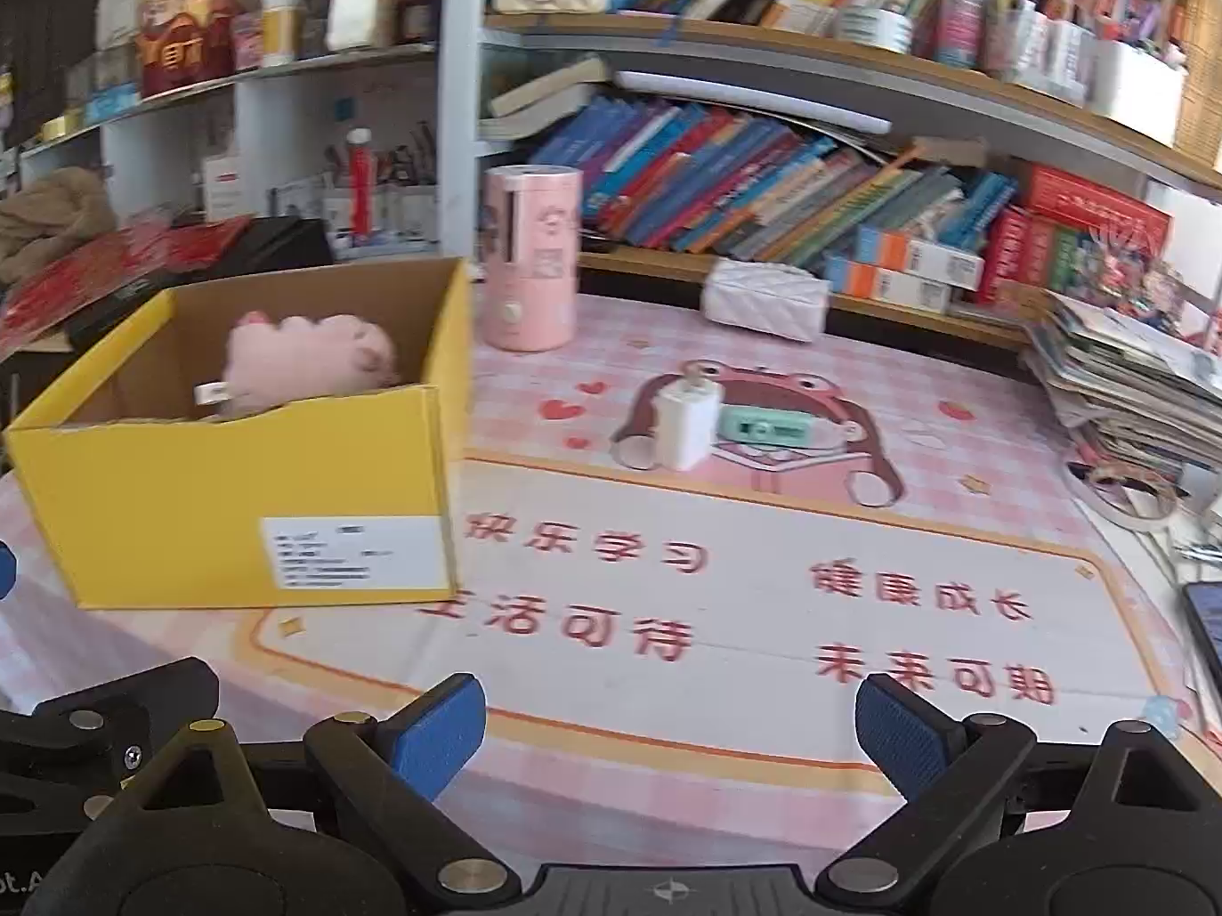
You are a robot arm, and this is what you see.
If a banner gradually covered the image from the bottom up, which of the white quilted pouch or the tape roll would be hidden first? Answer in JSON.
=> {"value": "the tape roll"}
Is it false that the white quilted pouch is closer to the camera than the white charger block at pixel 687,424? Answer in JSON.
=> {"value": "yes"}
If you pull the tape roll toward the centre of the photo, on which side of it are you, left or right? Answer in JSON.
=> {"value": "left"}
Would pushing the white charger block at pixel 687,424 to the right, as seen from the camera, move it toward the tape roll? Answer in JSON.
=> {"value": "yes"}
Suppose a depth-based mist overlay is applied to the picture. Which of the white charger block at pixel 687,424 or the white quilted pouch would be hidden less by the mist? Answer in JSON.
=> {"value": "the white charger block"}
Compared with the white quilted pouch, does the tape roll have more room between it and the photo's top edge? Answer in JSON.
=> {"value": "yes"}
